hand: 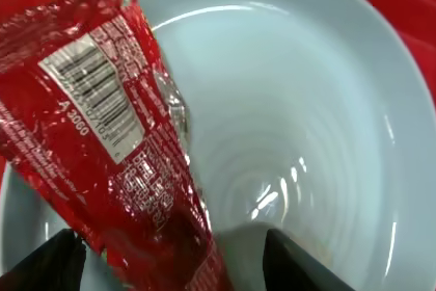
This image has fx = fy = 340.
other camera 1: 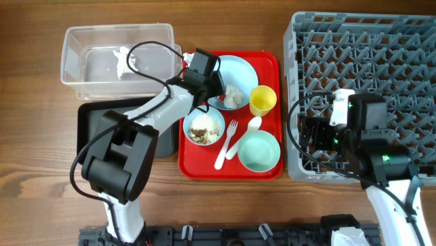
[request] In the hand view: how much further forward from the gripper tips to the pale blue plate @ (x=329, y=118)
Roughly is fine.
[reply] 7 cm
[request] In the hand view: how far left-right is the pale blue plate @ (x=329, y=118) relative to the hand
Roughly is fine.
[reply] Right by 7 cm
